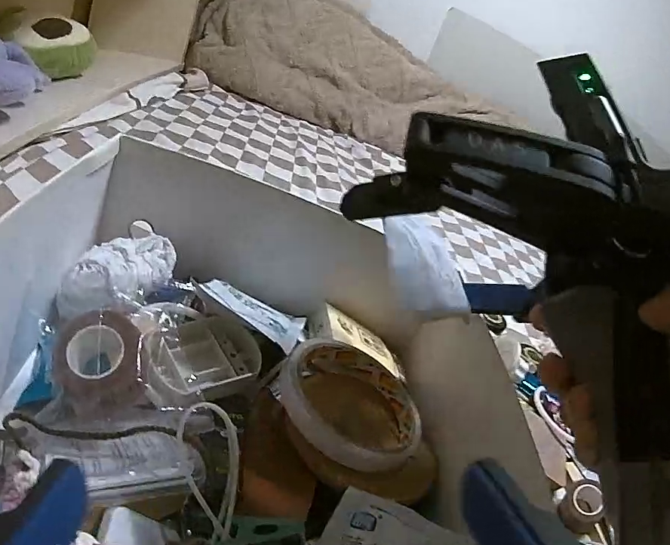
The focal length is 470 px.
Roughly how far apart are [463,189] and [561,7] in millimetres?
1372

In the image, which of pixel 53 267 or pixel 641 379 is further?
pixel 53 267

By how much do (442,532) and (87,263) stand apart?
245 millimetres

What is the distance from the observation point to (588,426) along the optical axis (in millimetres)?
144

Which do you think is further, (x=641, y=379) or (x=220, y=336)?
(x=220, y=336)

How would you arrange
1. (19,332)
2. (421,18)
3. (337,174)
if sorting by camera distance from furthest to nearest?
(421,18) > (337,174) > (19,332)

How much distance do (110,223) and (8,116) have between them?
30.5 cm

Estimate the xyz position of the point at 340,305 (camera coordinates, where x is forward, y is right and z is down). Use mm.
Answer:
(347, 4, 24)

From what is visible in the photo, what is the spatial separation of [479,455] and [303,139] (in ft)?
2.335

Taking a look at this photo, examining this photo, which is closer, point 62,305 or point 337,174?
point 62,305

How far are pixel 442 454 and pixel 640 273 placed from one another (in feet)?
0.570

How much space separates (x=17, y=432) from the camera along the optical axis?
6.26 inches

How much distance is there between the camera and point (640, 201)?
0.431 ft

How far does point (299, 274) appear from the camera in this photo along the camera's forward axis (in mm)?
335

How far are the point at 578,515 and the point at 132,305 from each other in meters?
0.377

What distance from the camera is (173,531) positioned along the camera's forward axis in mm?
161

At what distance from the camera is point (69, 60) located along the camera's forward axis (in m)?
0.575

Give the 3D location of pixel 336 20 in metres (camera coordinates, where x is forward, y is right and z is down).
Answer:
(0.950, 0.021, -0.578)

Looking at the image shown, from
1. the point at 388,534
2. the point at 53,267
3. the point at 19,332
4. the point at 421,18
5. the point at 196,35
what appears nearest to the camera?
the point at 388,534

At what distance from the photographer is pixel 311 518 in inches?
7.59

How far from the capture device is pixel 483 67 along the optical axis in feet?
3.979

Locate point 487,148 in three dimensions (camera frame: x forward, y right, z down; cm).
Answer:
(15.4, 5.4, -4.4)

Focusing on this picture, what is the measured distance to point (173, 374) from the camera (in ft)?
0.754
